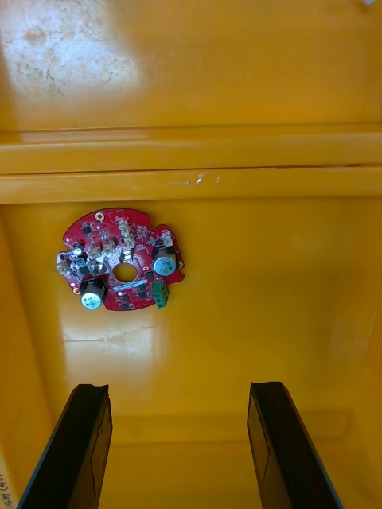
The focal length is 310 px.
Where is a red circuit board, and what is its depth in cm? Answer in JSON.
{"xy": [99, 231], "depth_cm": 22.4}
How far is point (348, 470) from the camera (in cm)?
29.6
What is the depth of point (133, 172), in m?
0.160
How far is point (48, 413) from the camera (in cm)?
30.1
